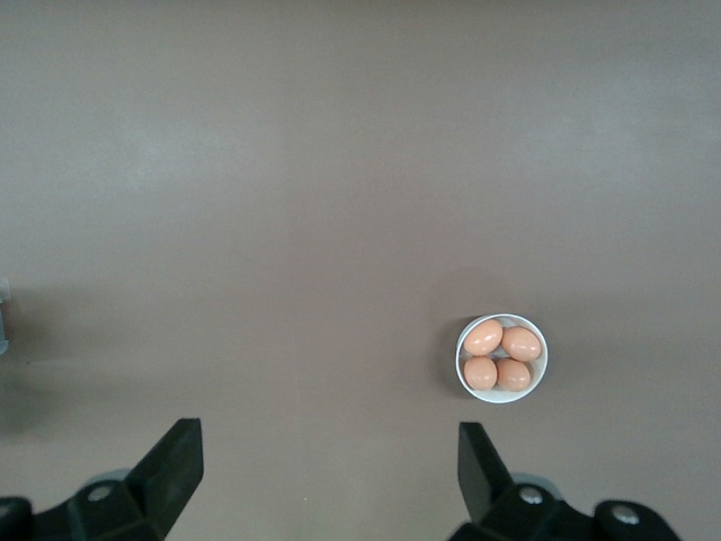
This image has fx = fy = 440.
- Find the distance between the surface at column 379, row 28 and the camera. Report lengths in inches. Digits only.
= 21.3
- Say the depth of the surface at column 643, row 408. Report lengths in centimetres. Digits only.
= 62.4
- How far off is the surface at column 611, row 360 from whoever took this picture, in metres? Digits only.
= 0.612
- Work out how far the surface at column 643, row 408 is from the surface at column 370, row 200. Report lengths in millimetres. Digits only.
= 495
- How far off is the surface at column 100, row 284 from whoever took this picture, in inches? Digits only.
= 22.8
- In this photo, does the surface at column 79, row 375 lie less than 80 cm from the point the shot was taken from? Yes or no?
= yes
